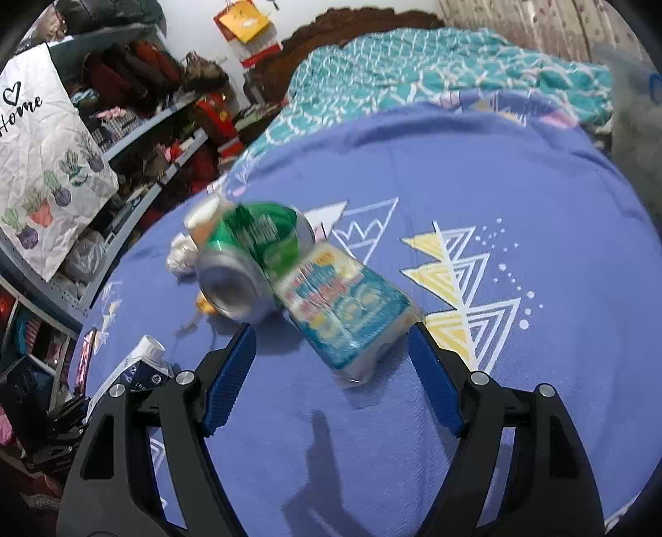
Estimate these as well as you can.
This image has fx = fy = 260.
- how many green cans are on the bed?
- just one
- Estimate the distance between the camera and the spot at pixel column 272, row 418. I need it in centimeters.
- Roughly 16.3cm.
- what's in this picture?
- A gripper with blue-padded fingers is open over a bed with a purple-blue cover, with a green can, a teal packet and other small items on it, and cluttered shelves to the left.
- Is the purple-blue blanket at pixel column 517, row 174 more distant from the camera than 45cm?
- No.
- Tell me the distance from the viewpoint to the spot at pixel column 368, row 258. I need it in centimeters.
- Roughly 23.1cm.
